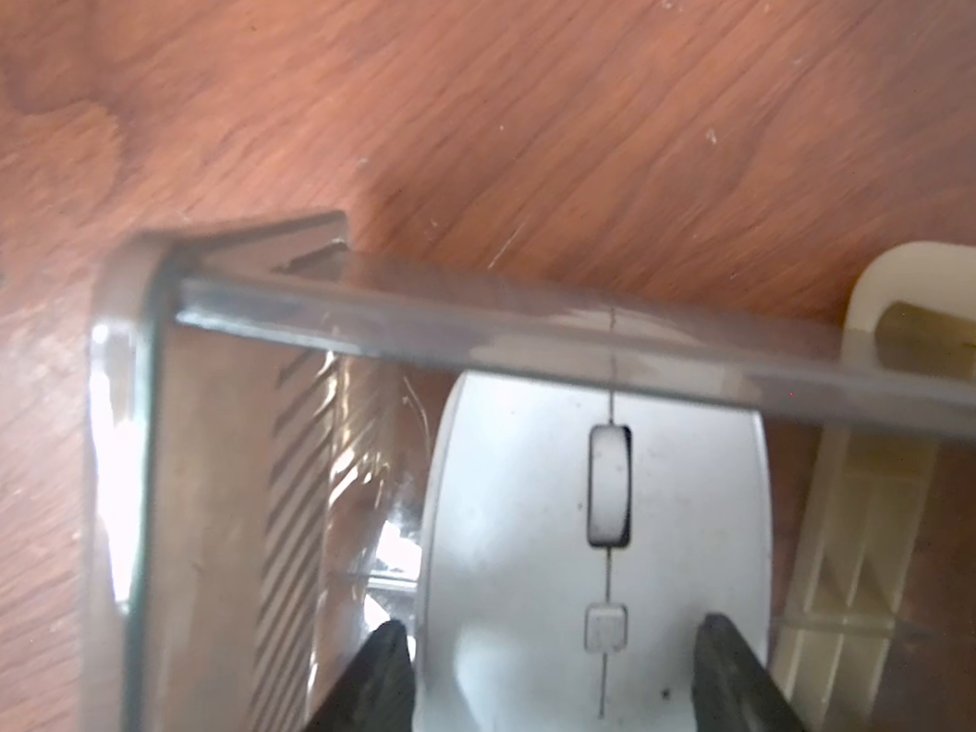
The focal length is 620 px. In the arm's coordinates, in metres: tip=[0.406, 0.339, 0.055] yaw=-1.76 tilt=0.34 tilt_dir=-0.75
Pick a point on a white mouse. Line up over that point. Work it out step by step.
White mouse: pixel (593, 574)
Spot straight below the gripper: (569, 663)
Error right in the picture ≈ 0.003 m
Error up in the picture ≈ 0.015 m
Picture right, in the arm's axes = (cos(yaw), sin(yaw)) = (cos(-1.76), sin(-1.76)) = (-0.188, -0.982)
Picture up, in the arm's axes = (-sin(yaw), cos(yaw)) = (0.982, -0.188)
Move = error right × picture right + error up × picture up = 0.003 × (-0.188, -0.982) + 0.015 × (0.982, -0.188) = (0.014, -0.006) m
New position = tip + move = (0.406, 0.339) + (0.014, -0.006) = (0.420, 0.333) m
Distance to move = √(0.014² + (-0.006)²) = 0.015 m
Lined up before moving (within 0.02 m)? 0.015 < 0.02, so yes
